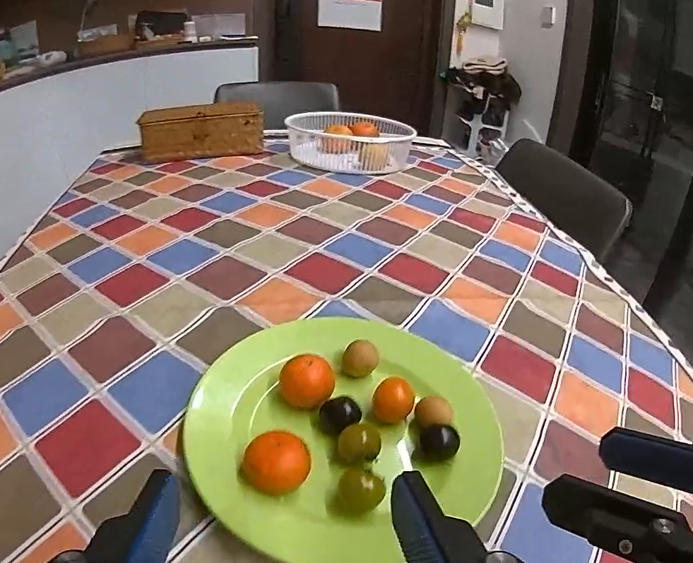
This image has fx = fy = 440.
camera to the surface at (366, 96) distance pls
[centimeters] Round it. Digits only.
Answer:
231
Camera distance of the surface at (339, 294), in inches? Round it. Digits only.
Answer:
18
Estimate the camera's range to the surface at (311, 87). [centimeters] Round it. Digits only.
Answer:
122
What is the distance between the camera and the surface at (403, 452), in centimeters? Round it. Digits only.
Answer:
28
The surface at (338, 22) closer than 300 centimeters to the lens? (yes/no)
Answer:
Yes.
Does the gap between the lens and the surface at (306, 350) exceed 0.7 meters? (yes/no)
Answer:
No.
